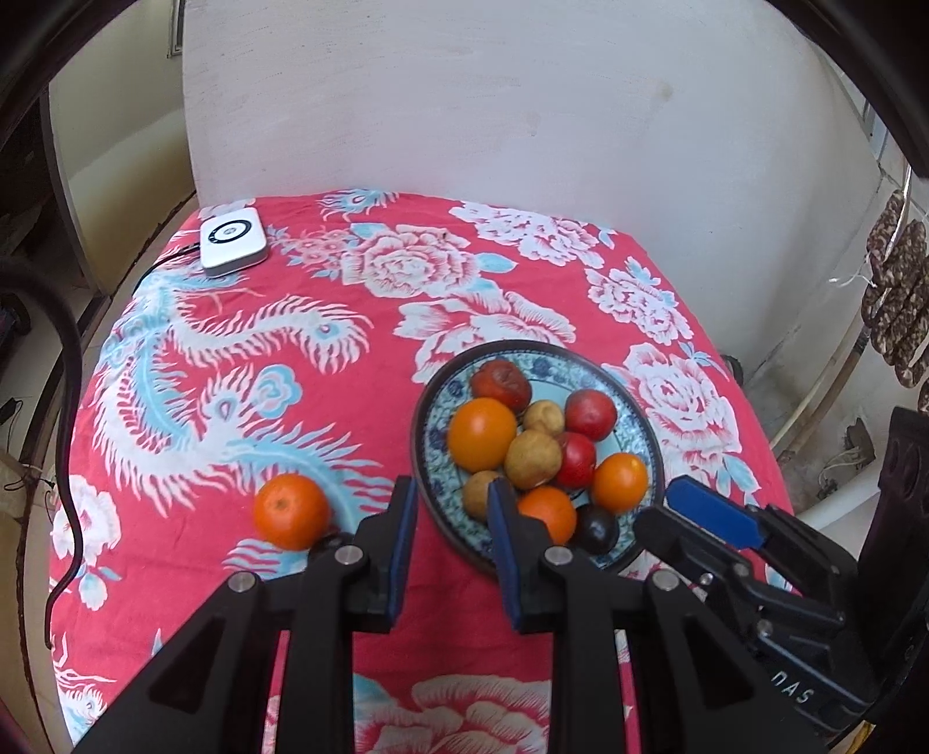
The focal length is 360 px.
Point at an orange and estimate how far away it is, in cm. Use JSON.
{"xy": [482, 428], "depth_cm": 15.9}
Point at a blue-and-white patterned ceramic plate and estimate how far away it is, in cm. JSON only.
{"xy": [556, 373], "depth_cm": 22.2}
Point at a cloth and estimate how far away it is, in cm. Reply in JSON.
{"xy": [295, 362], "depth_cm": 20.2}
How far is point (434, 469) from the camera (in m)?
0.169
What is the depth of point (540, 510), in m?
0.137
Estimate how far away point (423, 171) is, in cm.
32.8
